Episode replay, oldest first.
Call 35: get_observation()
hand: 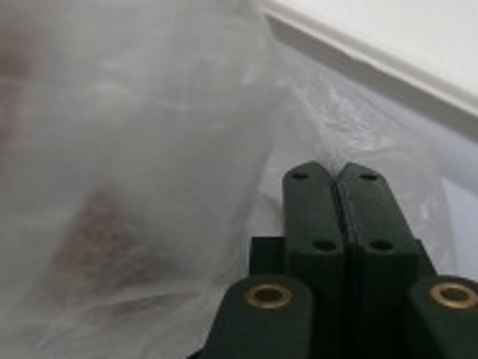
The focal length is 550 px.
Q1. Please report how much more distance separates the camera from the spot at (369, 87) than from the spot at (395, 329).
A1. 11.4 centimetres

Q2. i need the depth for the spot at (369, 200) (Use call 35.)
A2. 9.1 centimetres

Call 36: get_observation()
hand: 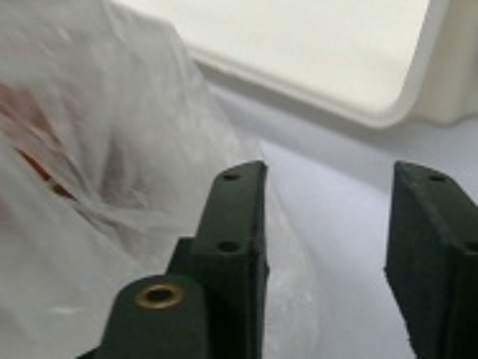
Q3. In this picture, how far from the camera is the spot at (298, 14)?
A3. 27.5 centimetres

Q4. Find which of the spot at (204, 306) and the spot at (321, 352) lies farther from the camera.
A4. The spot at (321, 352)

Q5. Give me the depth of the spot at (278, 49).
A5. 26.0 centimetres

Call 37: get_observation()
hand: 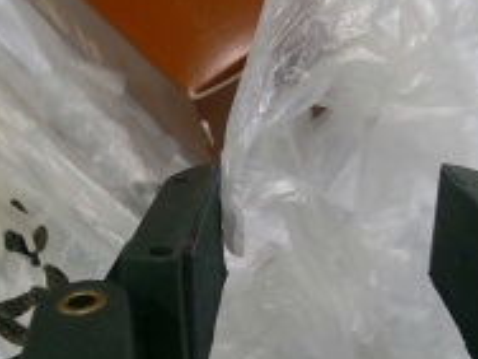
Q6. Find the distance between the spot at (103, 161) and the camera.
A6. 18.6 centimetres

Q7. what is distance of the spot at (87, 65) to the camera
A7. 20.0 centimetres

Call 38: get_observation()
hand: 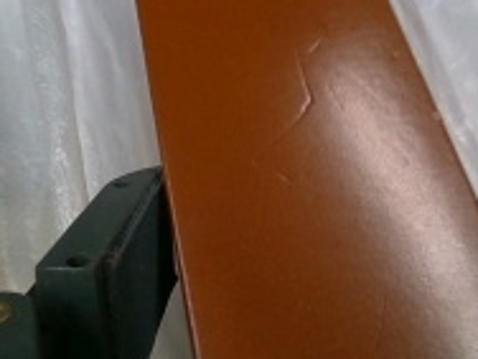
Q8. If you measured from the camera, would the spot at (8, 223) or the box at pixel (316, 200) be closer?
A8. The box at pixel (316, 200)

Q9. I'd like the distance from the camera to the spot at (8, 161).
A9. 16.1 centimetres

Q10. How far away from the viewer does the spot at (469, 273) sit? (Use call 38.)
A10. 8.1 centimetres

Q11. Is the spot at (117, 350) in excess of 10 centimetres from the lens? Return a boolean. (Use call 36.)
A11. False

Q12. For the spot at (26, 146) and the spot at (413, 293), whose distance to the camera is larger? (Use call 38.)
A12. The spot at (26, 146)

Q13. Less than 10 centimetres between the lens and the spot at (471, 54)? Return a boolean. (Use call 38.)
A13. False

